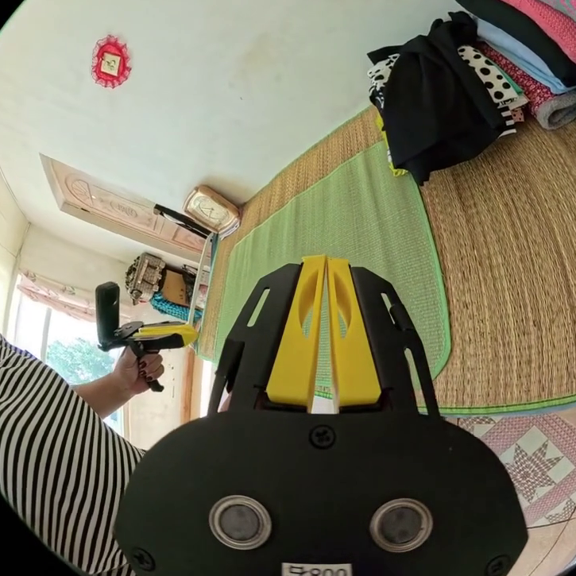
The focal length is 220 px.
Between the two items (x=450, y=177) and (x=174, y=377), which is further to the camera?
(x=174, y=377)

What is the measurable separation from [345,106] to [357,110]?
4.6cm

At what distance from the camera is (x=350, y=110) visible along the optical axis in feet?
2.113

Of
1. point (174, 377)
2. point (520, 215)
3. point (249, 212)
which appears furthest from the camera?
point (174, 377)

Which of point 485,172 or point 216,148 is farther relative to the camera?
point 216,148

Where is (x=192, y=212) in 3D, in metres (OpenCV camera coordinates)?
(-0.655, -0.487, 1.398)

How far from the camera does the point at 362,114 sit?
0.631 metres

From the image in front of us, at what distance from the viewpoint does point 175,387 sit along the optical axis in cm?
313.9

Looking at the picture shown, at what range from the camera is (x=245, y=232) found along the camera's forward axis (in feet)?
4.089

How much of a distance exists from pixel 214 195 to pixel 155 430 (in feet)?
11.654

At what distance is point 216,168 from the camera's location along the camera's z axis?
1.074 metres

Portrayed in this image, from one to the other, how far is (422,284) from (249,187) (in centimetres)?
110.1

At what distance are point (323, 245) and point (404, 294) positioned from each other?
31.0cm

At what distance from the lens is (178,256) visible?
251.1cm

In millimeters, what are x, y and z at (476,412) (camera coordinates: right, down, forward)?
(281, 208, 238)

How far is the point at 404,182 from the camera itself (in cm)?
44.9

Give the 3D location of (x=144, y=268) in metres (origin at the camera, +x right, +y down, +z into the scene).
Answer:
(-1.769, -0.203, 2.487)

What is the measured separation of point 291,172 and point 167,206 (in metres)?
1.075

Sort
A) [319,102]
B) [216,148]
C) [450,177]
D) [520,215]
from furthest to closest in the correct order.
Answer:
[216,148]
[319,102]
[450,177]
[520,215]

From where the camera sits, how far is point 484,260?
0.920ft

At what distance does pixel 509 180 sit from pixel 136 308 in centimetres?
389.7

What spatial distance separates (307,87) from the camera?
58.9cm

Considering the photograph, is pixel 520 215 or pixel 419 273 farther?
pixel 419 273
